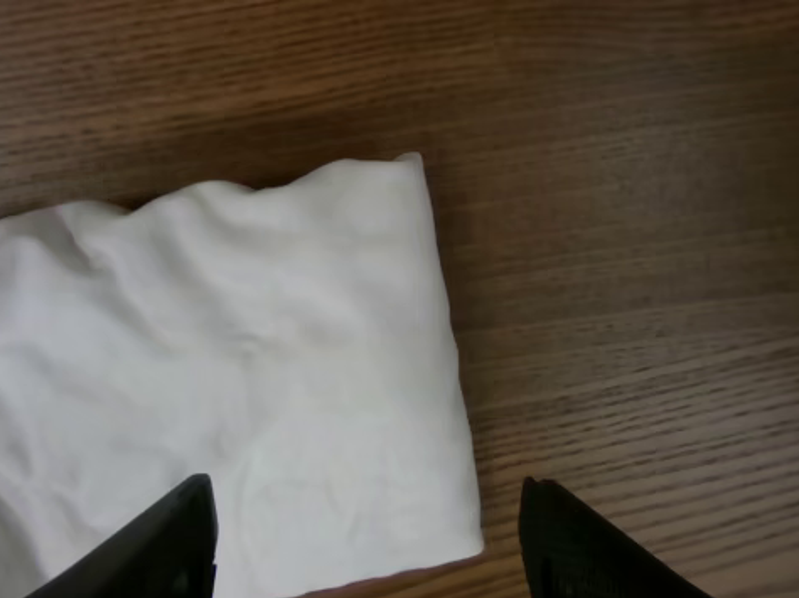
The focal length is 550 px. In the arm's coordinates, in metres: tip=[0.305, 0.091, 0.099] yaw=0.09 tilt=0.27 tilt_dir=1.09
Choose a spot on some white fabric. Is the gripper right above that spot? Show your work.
White fabric: pixel (103, 351)
Where the gripper would land: (341, 347)
Gap right in the picture ~ -0.079 m
Gap up in the picture ~ 0.000 m
Picture right, in the arm's axes = (cos(yaw), sin(yaw)) = (cos(0.09), sin(0.09)) = (0.996, 0.090)
Picture up, in the arm's axes = (-sin(yaw), cos(yaw)) = (-0.090, 0.996)
Move = gap right * picture right + gap up * picture up = -0.079 * (0.996, 0.090) + 0.000 * (-0.090, 0.996) = (-0.079, -0.007) m
New position = tip + move = (0.305, 0.091) + (-0.079, -0.007) = (0.226, 0.084) m
Distance to move = sqrt((-0.079)**2 + (-0.007)**2) = 0.079 m
Lined up (within 0.02 m)? 0.079 >= 0.02, so no
